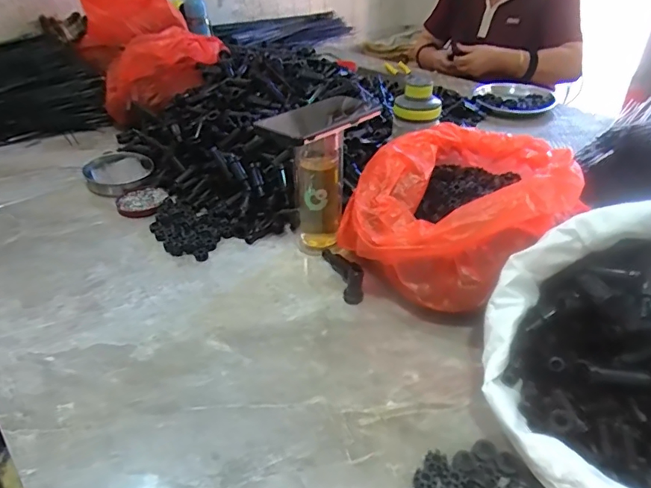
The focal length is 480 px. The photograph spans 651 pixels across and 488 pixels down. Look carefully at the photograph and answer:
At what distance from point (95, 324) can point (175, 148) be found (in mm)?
409

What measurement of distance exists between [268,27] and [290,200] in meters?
1.065

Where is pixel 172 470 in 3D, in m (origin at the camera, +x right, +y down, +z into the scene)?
(-0.131, 0.195, 0.416)

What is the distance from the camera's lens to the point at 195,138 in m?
0.865

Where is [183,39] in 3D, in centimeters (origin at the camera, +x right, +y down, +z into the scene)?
(-28.2, -40.5, 96.2)

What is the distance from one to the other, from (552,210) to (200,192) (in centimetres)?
53.5

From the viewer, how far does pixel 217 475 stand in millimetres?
412

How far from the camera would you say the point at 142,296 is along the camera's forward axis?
1.990ft

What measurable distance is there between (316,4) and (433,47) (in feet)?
1.784

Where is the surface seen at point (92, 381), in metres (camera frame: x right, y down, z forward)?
(-0.240, 0.142, 0.498)

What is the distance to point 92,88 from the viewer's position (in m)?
1.122

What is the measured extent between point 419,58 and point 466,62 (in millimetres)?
272

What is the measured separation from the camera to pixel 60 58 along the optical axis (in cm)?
112.2

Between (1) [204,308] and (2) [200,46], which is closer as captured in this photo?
(1) [204,308]

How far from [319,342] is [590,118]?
86.4 centimetres

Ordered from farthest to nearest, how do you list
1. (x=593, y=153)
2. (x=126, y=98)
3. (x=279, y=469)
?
1. (x=126, y=98)
2. (x=593, y=153)
3. (x=279, y=469)

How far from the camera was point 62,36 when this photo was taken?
124.0cm

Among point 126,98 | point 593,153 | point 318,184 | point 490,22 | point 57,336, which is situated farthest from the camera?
point 490,22

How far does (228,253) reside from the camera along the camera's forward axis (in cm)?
67.8

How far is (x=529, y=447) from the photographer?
379mm

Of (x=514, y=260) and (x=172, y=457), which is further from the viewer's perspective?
(x=514, y=260)

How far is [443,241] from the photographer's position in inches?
19.33
